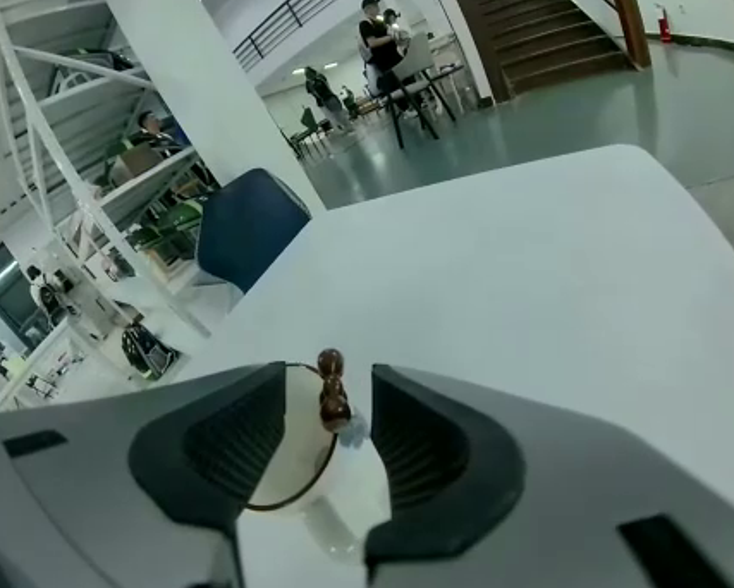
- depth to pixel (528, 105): 61.0 inches
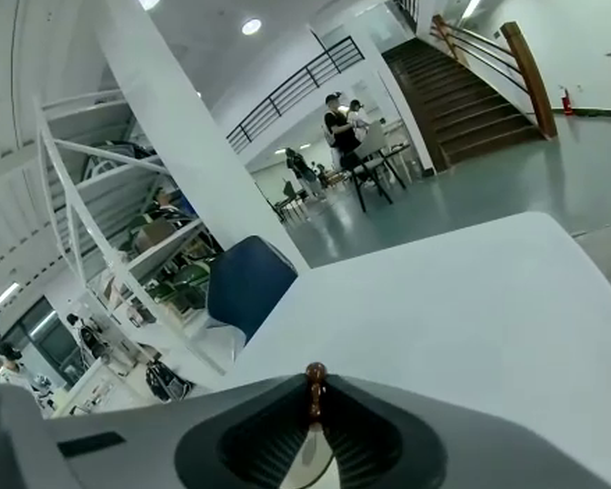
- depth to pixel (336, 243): 79.3 inches
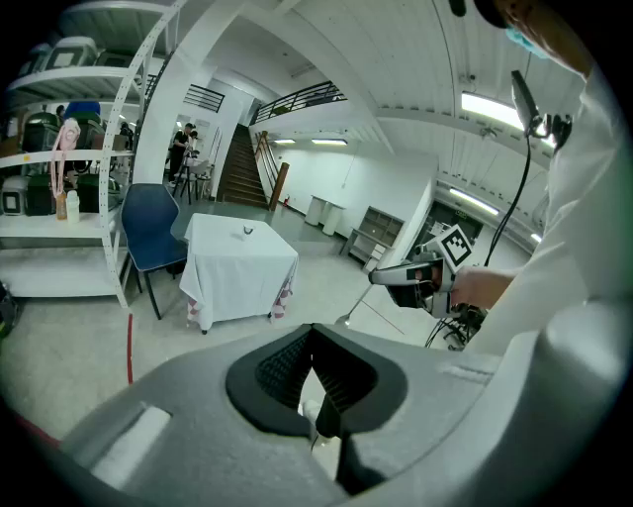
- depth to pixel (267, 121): 158.4 inches
